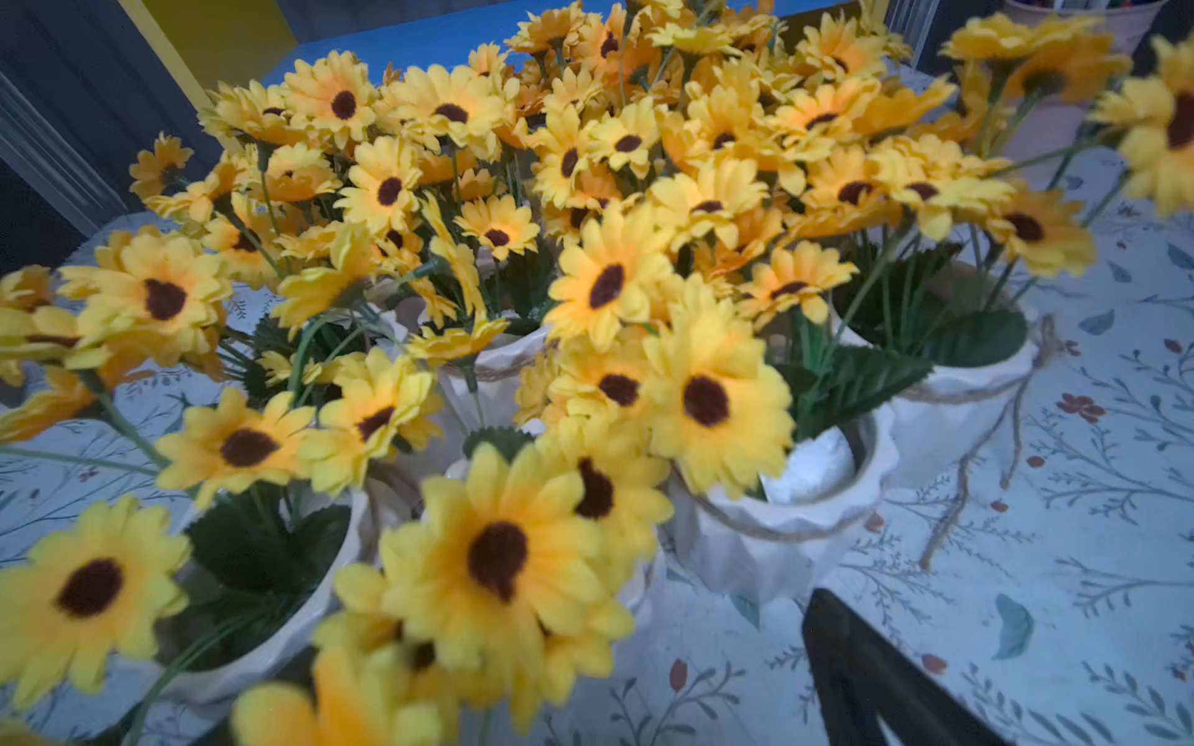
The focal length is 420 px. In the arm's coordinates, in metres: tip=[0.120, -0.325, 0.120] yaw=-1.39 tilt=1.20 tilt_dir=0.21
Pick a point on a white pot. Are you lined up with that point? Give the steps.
White pot: pixel (756, 568)
Going straight down, the gripper lands at: (620, 686)
Offset right in the picture: about 0.056 m
Offset up in the picture: about 0.029 m
Picture right, in the arm's axes = (cos(yaw), sin(yaw)) = (cos(-1.39), sin(-1.39)) = (0.180, -0.984)
Picture up, in the arm's axes = (-sin(yaw), cos(yaw)) = (0.984, 0.180)
Move = offset right * picture right + offset up * picture up = 0.056 * (0.180, -0.984) + 0.029 * (0.984, 0.180) = (0.039, -0.050) m
Target = tip + move = (0.120, -0.325) + (0.039, -0.050) = (0.159, -0.375) m
Length of the move = sqrt(0.039^2 + (-0.050)^2) = 0.063 m
Lined up (within 0.02 m)? 0.063 >= 0.02, so no
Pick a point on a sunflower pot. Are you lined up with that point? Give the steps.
Sunflower pot: pixel (205, 690)
Going straight down, the gripper lands at: (620, 686)
Offset right in the picture: about -0.126 m
Offset up in the picture: about -0.007 m
Picture right, in the arm's axes = (cos(yaw), sin(yaw)) = (cos(-1.39), sin(-1.39)) = (0.180, -0.984)
Picture up, in the arm's axes = (-sin(yaw), cos(yaw)) = (0.984, 0.180)
Move = offset right * picture right + offset up * picture up = -0.126 * (0.180, -0.984) + (-0.007) * (0.984, 0.180) = (-0.030, 0.123) m
Target = tip + move = (0.120, -0.325) + (-0.030, 0.123) = (0.090, -0.202) m
Length of the move = sqrt((-0.030)^2 + 0.123^2) = 0.127 m
Lined up (within 0.02 m)? 0.127 >= 0.02, so no
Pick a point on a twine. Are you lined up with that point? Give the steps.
Twine: pixel (1055, 348)
Going straight down, the gripper lands at: (620, 686)
Offset right in the picture: about 0.276 m
Offset up in the picture: about 0.156 m
Picture right, in the arm's axes = (cos(yaw), sin(yaw)) = (cos(-1.39), sin(-1.39)) = (0.180, -0.984)
Picture up, in the arm's axes = (-sin(yaw), cos(yaw)) = (0.984, 0.180)
Move = offset right * picture right + offset up * picture up = 0.276 * (0.180, -0.984) + 0.156 * (0.984, 0.180) = (0.203, -0.244) m
Target = tip + move = (0.120, -0.325) + (0.203, -0.244) = (0.323, -0.569) m
Length of the move = sqrt(0.203^2 + (-0.244)^2) = 0.317 m
Lined up (within 0.02 m)? 0.317 >= 0.02, so no
